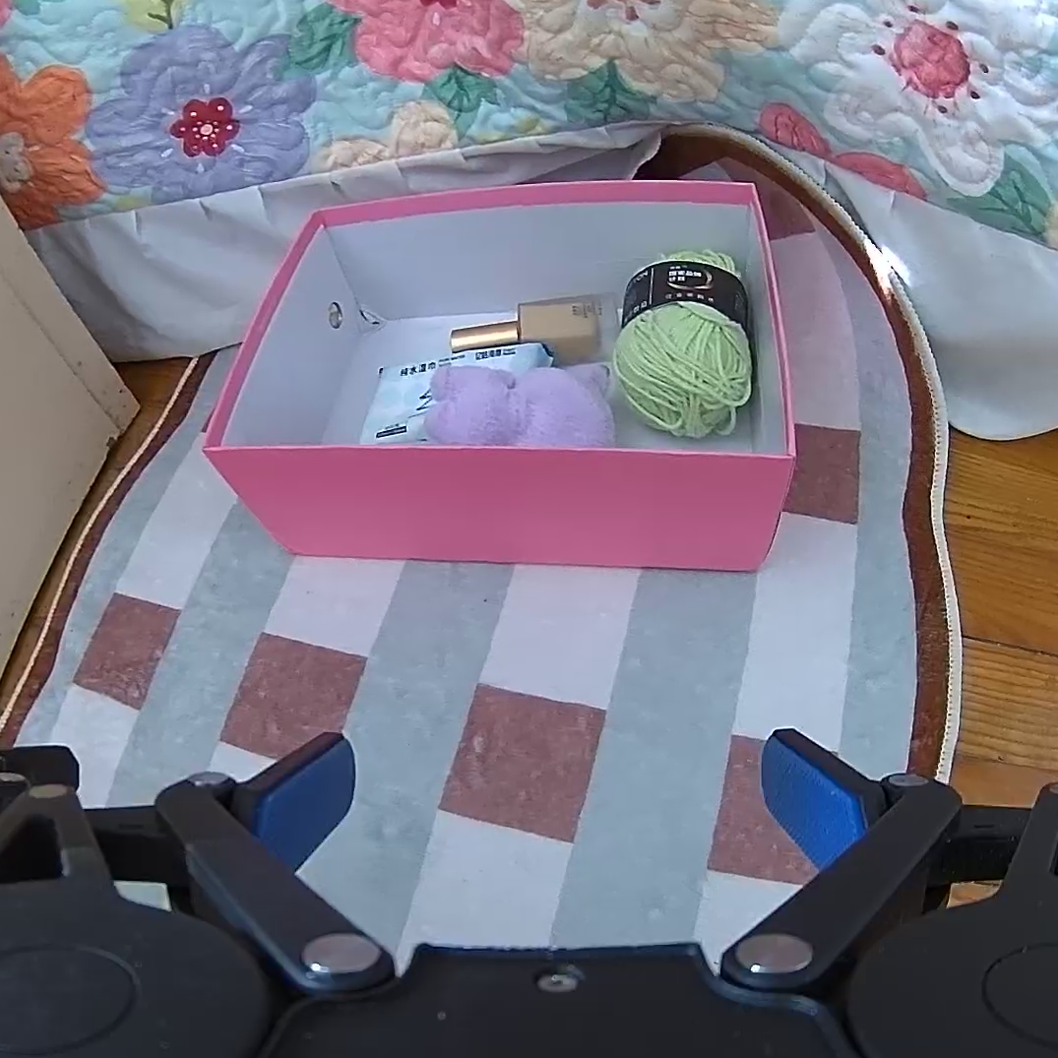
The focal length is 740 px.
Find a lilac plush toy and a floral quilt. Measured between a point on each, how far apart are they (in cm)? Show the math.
Lilac plush toy: pixel (481, 405), depth ≈ 36.4 cm
Floral quilt: pixel (936, 82), depth ≈ 26.2 cm
Difference across the image ≈ 27.2 cm
Depth difference = 36.4 - 26.2 = 10.2 cm
Distance = √(difference across the image² + depth difference²) = √(27.2² + 10.2²) = 29.0 cm
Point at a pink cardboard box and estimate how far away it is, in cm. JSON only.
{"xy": [372, 285], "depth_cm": 48.6}
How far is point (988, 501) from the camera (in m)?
0.41
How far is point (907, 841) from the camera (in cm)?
7.4
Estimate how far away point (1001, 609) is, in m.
0.38
